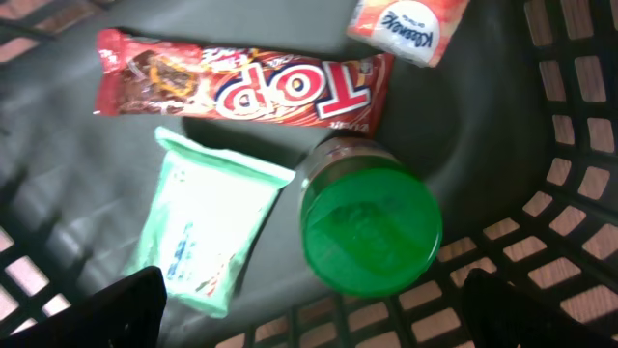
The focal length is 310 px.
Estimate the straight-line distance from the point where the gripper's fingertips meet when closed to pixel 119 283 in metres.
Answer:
0.051

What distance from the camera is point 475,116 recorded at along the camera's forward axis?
0.209 metres

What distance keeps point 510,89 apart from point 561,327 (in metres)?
0.184

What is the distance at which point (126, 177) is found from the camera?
0.219 meters

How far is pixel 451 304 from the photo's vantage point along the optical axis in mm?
185

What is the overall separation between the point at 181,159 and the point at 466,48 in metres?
0.190

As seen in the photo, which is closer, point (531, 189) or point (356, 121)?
point (356, 121)

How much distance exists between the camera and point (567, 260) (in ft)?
0.570

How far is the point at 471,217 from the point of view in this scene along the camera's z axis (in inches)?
8.91

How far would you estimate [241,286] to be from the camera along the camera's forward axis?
0.246 meters

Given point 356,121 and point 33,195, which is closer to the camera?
point 356,121

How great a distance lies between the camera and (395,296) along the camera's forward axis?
0.682 feet

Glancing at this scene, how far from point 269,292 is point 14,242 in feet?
0.589

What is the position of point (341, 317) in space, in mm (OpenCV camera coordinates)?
(21, 97, 213)

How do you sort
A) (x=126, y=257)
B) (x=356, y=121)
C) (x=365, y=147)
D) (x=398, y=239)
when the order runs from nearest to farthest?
(x=398, y=239)
(x=365, y=147)
(x=356, y=121)
(x=126, y=257)

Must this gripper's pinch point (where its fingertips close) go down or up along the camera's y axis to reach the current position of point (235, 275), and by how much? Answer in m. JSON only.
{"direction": "down", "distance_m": 0.037}

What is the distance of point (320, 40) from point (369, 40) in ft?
0.104

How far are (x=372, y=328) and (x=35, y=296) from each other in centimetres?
22.7

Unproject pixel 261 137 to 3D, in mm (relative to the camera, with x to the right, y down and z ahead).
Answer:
(-34, -25, 212)

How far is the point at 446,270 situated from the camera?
0.679 feet

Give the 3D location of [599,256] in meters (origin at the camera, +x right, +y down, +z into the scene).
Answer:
(0.153, 0.044, 0.165)

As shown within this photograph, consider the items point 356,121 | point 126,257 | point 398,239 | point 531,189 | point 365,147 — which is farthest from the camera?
point 126,257

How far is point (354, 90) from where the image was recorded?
0.610 ft

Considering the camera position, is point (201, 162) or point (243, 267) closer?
point (201, 162)

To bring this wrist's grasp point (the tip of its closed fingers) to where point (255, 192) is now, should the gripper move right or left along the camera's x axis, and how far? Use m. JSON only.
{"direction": "left", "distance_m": 0.034}

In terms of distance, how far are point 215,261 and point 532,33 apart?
9.59 inches

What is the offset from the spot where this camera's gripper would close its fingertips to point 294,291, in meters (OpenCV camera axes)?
(-0.012, 0.057, 0.149)
